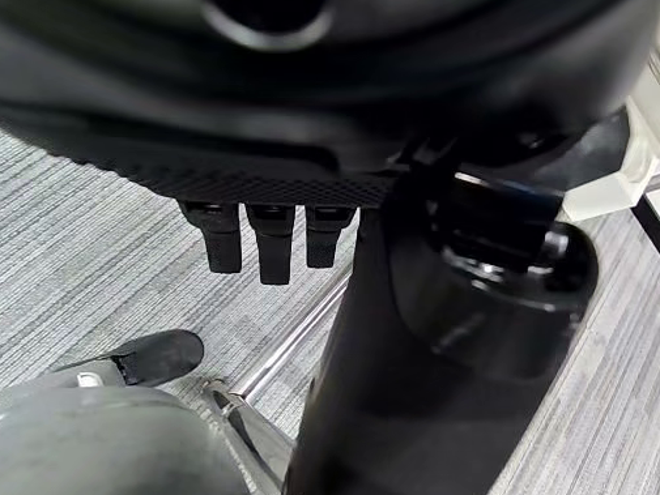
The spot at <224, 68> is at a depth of 0.05 metres.
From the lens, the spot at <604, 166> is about 0.06 metres away.
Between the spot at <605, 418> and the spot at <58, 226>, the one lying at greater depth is the spot at <605, 418>.
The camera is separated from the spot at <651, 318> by 1.00 metres.
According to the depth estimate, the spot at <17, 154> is 0.54 metres from the camera.
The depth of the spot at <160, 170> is 0.07 metres.
